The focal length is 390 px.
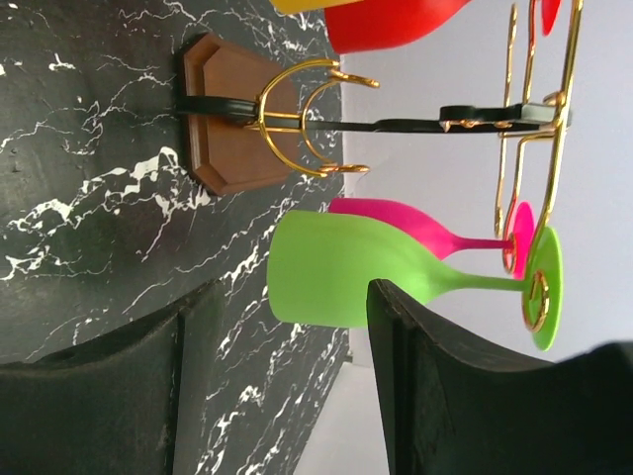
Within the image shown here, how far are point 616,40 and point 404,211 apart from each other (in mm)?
531

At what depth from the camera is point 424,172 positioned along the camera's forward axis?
0.750m

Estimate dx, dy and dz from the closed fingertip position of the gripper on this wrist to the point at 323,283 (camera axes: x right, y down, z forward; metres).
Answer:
(0.012, 0.009, 0.089)

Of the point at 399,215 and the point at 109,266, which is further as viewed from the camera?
the point at 399,215

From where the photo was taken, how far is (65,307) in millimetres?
230

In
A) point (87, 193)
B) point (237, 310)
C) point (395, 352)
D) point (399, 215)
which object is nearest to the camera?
point (395, 352)

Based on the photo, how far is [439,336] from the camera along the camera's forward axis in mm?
85

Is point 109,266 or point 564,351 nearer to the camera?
point 109,266

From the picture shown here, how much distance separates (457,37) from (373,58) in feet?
0.479

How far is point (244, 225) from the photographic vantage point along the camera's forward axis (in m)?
0.423

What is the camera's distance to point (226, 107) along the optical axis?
0.241 metres

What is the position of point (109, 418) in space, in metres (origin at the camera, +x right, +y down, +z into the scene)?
(-0.035, 0.030, 0.064)

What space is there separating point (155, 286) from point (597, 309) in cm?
79.6

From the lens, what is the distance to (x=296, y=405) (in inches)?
24.28

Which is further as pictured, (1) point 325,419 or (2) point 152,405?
(1) point 325,419

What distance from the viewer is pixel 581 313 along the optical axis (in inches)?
29.40

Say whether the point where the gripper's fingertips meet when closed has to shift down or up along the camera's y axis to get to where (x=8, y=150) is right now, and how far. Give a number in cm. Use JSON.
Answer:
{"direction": "up", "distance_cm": 6.2}

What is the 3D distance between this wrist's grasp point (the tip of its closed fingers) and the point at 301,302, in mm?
102

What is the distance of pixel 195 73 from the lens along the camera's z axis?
0.304 metres

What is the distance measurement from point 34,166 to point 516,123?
11.00 inches

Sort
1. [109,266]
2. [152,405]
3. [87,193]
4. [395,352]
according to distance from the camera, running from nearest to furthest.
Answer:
[152,405]
[395,352]
[87,193]
[109,266]

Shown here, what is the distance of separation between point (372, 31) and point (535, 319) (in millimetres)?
243

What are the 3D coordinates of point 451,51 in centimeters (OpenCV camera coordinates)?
(23.2, -32.7, 66.6)

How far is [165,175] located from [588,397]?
1.015 ft

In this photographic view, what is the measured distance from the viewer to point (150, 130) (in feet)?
0.932

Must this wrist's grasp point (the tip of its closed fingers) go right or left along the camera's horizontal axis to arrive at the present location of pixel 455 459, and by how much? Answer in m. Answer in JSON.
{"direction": "right", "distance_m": 0.034}

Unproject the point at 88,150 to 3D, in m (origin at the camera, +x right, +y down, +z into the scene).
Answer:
(-0.141, -0.056, 0.238)
